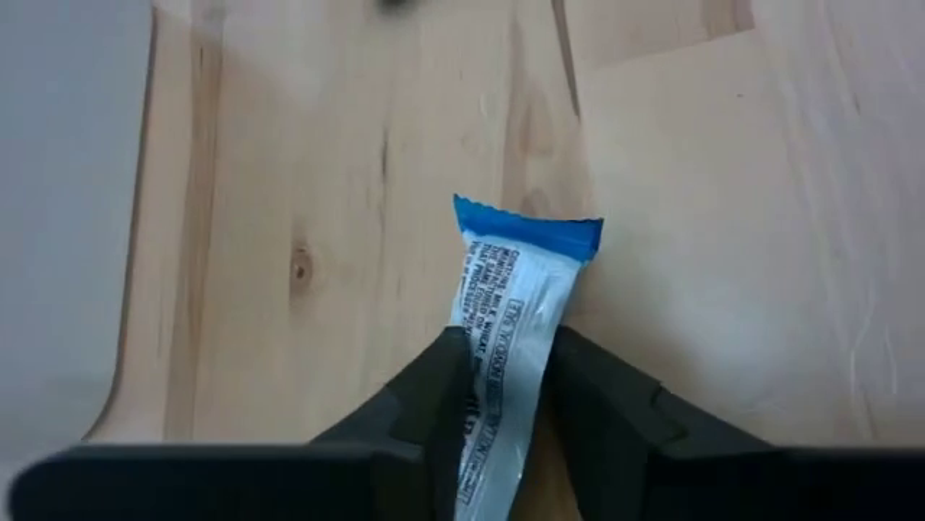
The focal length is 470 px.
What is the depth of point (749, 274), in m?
0.095
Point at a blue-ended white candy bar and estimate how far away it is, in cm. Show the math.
Location: (528, 253)
Endpoints: (518, 484), (528, 218)
Apparent span = √((528 − 518)² + (484 − 218)²) = 266 px
Physical span ≈ 5.2 cm
Distance from the camera = focal length × physical span ÷ apparent span = 470 × 5.2 ÷ 266 = 9.2 cm
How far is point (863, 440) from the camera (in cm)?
8.4
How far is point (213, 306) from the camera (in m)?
0.136
